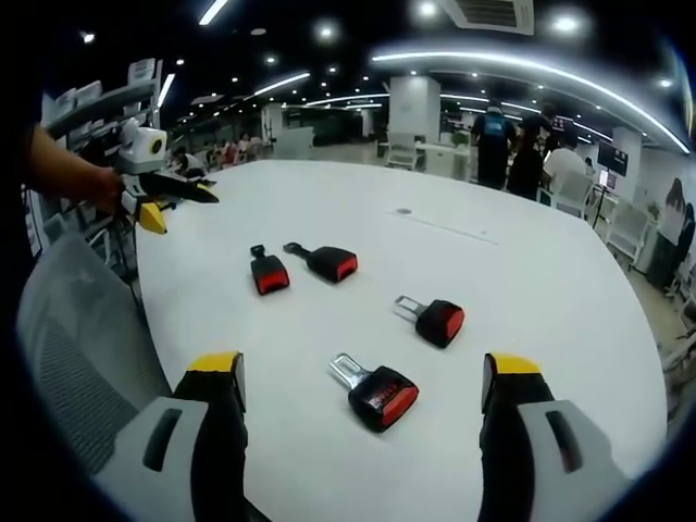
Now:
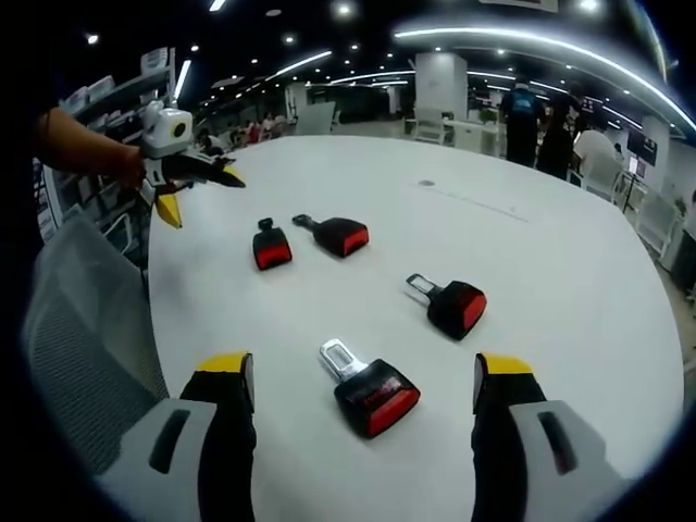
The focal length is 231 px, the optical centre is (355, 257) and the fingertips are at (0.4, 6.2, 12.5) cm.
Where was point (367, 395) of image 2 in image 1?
[377, 394]
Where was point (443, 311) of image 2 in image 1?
[429, 325]
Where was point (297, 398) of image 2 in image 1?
[314, 405]
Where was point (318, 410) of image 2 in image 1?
[333, 413]
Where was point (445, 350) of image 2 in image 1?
[432, 357]
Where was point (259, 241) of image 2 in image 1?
[257, 269]
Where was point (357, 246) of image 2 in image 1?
[348, 272]
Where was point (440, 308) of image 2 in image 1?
[427, 323]
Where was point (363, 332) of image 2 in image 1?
[363, 346]
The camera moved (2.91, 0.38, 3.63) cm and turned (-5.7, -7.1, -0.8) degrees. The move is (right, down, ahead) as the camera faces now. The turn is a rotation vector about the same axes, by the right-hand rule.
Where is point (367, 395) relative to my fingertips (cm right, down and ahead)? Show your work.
In image 1: (377, 394)
Lens distortion: large, but it has little effect on this depth
Corrected for the turn = (377, 394) rotated by (5.7, 7.1, 0.8) degrees = (403, 367)
Parallax in x = 403 - 367 = 36 px
Pixels from centre = 403 - 355 = 48 px
Depth = (focal length × move right - pixels from centre × move ahead) / parallax = (231 × 2.91 - 48 × 3.63) / 36 = (672.21 - 174.24) / 36 = 497.97 / 36 = 13.8 cm
Right of the camera ≈ 0.8 cm
Down from the camera ≈ 9.4 cm
From the fingertips = (right, down, depth) - fingertips = (0.8, 9.4, 13.8) - (0.4, 6.2, 12.5) = (0.4, 3.2, 1.3) cm
Between the fingers? no
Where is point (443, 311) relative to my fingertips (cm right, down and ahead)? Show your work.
In image 1: (429, 325)
Lens distortion: small
Corrected for the turn = (429, 325) rotated by (5.7, 7.1, 0.8) degrees = (459, 305)
Parallax in x = 459 - 443 = 16 px
Pixels from centre = 459 - 355 = 104 px
Depth = (focal length × move right - pixels from centre × move ahead) / parallax = (231 × 2.91 - 104 × 3.63) / 16 = (672.21 - 377.52) / 16 = 294.69 / 16 = 18.4 cm
Right of the camera ≈ 7.5 cm
Down from the camera ≈ 4.6 cm
From the fingertips = (right, down, depth) - fingertips = (7.5, 4.6, 18.4) - (0.4, 6.2, 12.5) = (7.1, -1.6, 5.9) cm
Between the fingers? no
